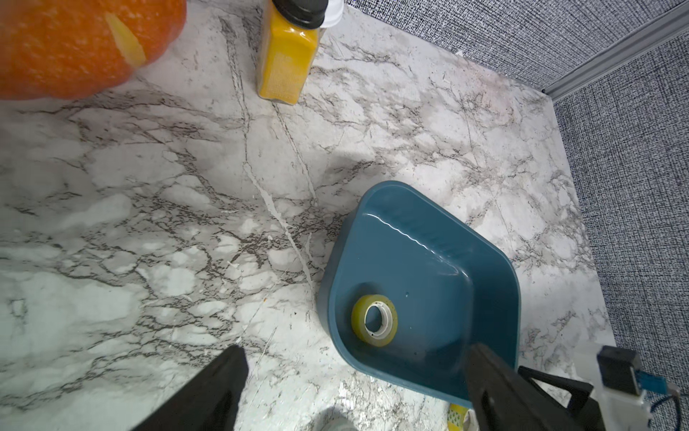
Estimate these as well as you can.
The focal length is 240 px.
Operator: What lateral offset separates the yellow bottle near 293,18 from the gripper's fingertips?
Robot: left: 1.7 in
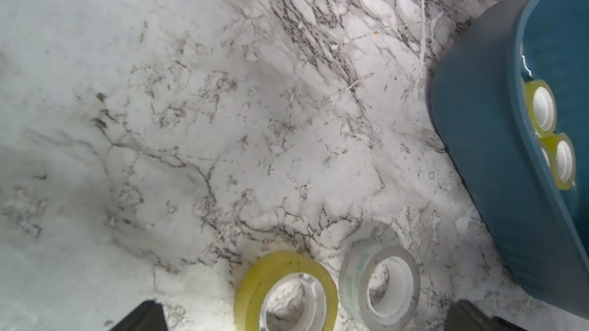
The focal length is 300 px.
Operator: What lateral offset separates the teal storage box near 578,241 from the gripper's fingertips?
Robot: right: 6.3 in
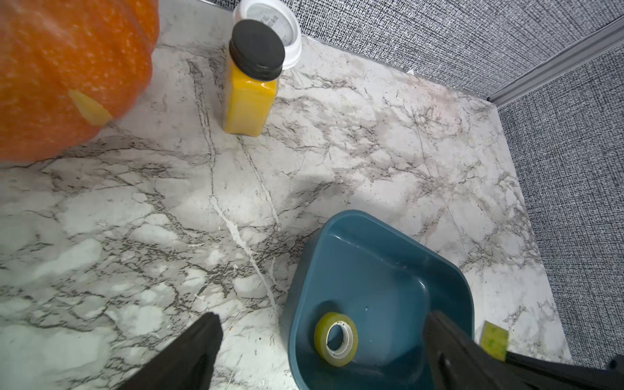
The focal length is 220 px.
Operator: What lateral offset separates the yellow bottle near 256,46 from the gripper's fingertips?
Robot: left: 1.9 in
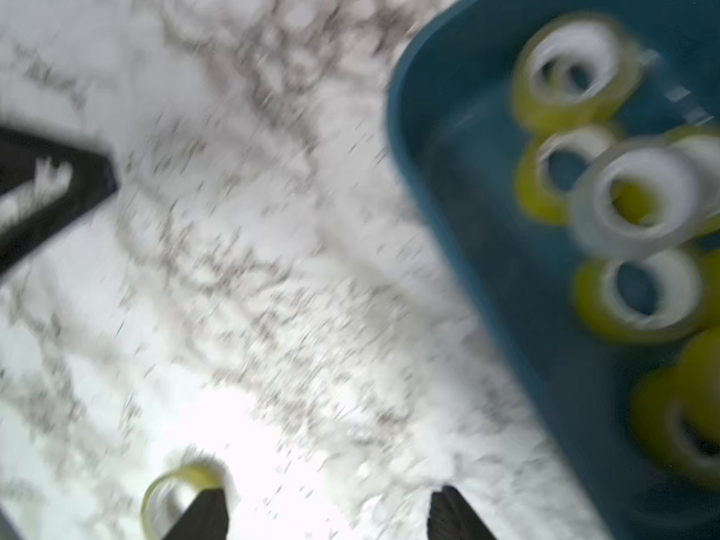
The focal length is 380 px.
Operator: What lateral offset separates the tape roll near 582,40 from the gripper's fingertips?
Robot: right: 4.8 in
